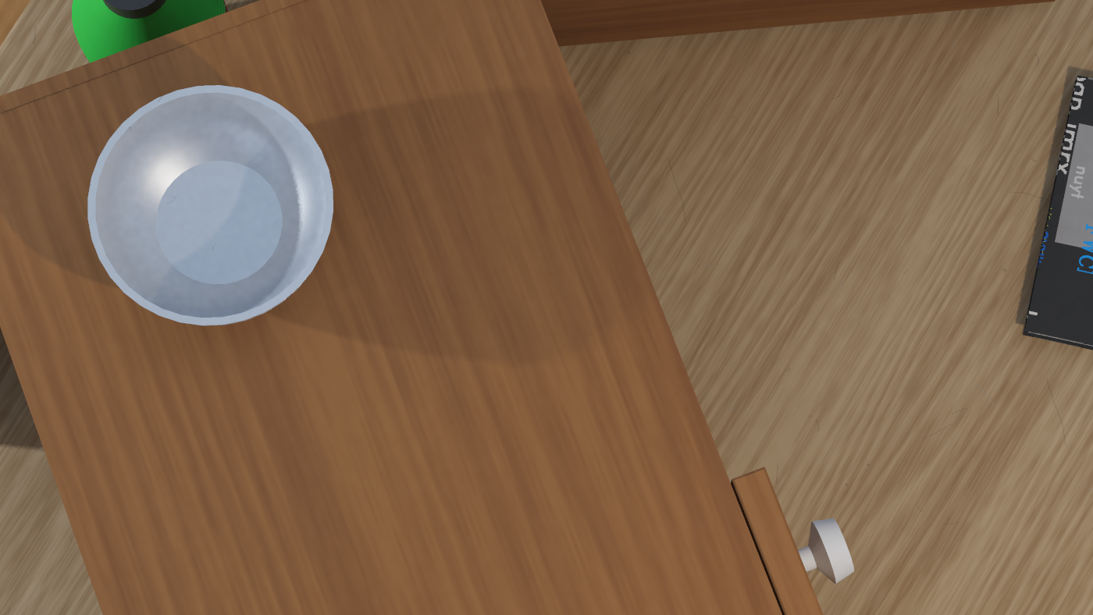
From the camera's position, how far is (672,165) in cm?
171.5

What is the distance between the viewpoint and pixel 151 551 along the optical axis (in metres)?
1.475

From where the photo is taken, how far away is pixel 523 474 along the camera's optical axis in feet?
4.848

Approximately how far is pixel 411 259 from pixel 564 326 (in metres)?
0.067

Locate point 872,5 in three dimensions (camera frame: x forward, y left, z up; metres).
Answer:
(1.702, -0.147, 0.137)

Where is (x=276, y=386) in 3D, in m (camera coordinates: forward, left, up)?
(1.486, 0.106, -0.031)

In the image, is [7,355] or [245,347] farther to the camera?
[7,355]

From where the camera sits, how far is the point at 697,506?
147.4cm

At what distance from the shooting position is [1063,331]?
1.685m

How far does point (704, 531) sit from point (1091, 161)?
1.085 ft

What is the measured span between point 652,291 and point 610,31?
24.6 centimetres

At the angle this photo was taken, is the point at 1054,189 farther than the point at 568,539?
Yes

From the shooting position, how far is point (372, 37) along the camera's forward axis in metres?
1.514

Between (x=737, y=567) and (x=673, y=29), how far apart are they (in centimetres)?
33.4

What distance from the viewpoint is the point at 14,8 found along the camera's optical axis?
2.558m

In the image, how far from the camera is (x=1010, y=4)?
5.647ft
